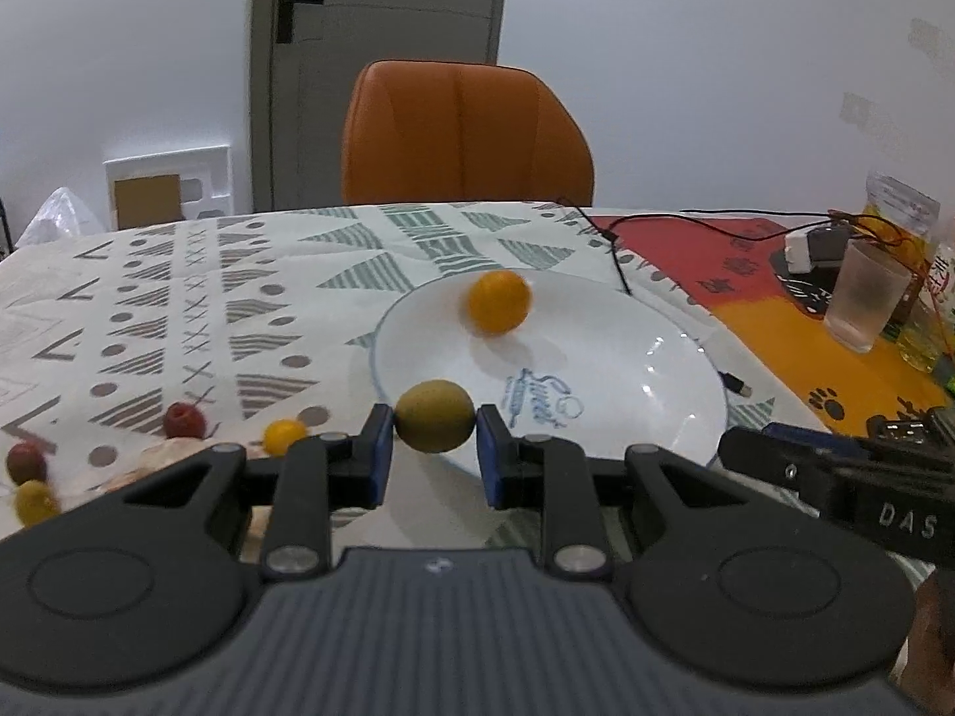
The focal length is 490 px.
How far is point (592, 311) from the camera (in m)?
0.345
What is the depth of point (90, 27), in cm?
113.8
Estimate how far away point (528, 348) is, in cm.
33.3
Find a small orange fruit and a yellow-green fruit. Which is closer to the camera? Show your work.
Small orange fruit: at (499, 298), depth ≈ 32.0 cm
Yellow-green fruit: at (436, 411), depth ≈ 14.4 cm
Depths: 14.4 < 32.0
Answer: yellow-green fruit
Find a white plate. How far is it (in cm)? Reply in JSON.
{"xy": [594, 369], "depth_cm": 32.1}
